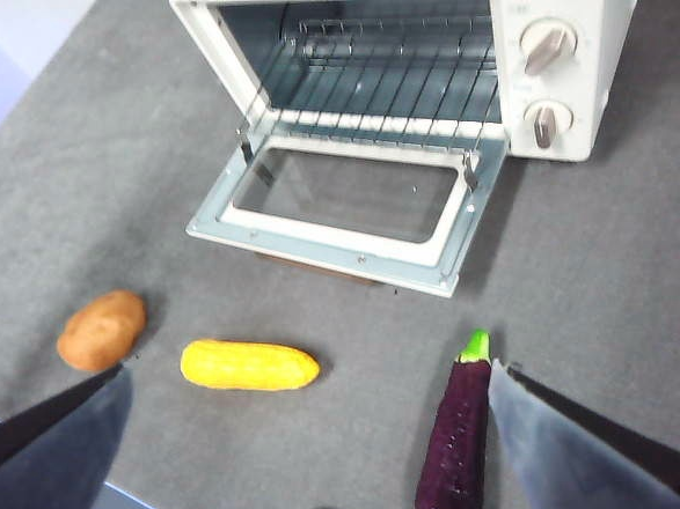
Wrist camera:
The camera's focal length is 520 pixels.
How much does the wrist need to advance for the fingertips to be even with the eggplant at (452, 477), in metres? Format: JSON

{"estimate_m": 0.171}

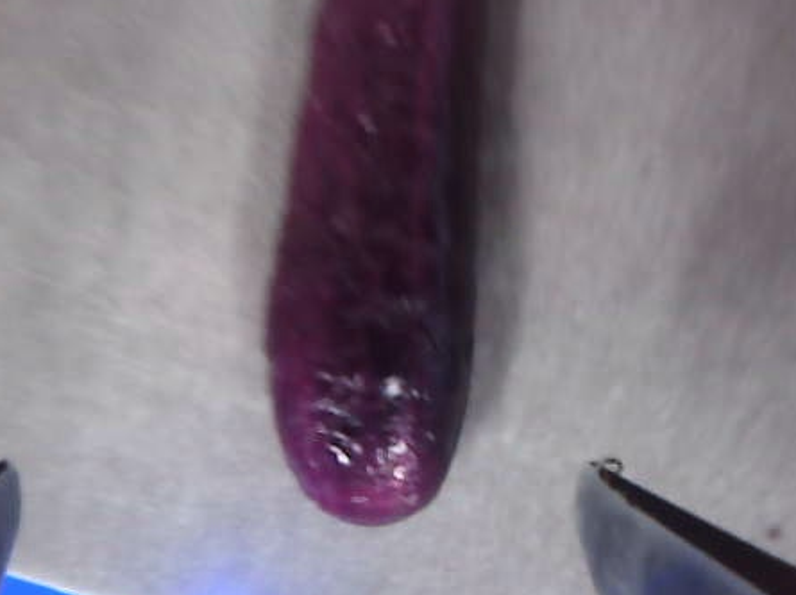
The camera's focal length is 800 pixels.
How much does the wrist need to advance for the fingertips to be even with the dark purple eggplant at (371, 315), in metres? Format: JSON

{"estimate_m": 0.035}

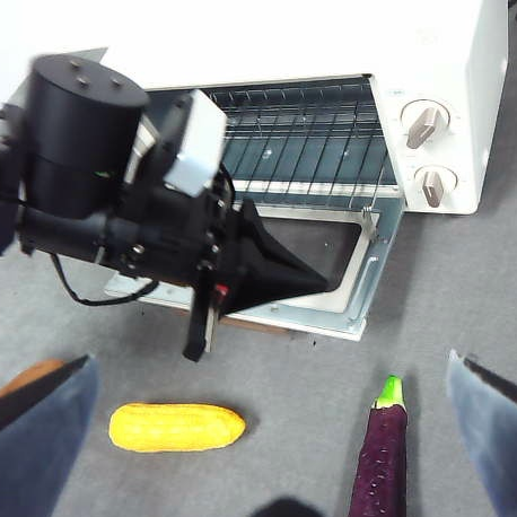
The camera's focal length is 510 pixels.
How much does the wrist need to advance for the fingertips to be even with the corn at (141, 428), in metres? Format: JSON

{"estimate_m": 0.262}

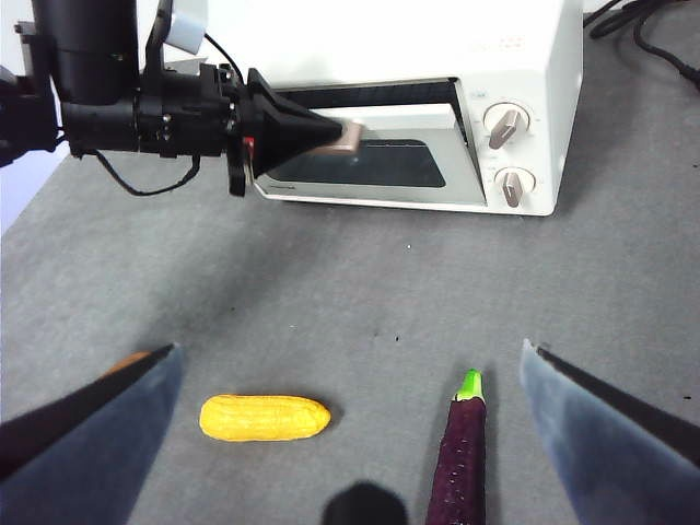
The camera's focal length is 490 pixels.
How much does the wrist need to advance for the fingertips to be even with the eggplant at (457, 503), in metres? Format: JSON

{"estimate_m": 0.162}

